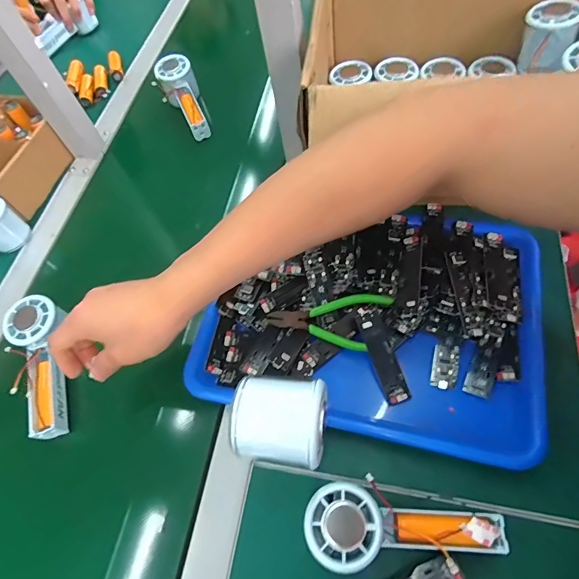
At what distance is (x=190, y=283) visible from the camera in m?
0.34

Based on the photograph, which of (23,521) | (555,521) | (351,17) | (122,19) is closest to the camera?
(555,521)

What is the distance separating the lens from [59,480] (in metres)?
0.94

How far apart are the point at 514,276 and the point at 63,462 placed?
1.02 metres

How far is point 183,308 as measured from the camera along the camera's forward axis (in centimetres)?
34.4

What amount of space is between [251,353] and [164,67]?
0.51 meters

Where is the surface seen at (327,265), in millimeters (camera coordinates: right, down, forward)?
(41, -26, 434)

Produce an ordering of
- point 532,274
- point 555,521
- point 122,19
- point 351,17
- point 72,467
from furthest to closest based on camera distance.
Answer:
point 122,19, point 72,467, point 351,17, point 532,274, point 555,521

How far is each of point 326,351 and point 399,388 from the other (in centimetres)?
8.0

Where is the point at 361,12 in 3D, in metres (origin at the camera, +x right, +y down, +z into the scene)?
(0.093, -0.357, 0.519)

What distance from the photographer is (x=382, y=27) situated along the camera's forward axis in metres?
0.53

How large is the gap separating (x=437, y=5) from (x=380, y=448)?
0.52 meters

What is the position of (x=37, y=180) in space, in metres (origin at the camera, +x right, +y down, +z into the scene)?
(-0.372, -0.160, 0.592)

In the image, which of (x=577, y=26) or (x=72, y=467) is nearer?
(x=577, y=26)

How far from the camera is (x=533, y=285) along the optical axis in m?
0.41

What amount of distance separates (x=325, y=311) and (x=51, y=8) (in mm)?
887

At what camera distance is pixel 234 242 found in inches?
12.91

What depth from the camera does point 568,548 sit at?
31.9 cm

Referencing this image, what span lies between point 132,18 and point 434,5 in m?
0.98

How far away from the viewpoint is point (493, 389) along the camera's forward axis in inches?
14.83

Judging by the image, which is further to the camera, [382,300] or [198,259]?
[382,300]

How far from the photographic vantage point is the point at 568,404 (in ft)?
1.20
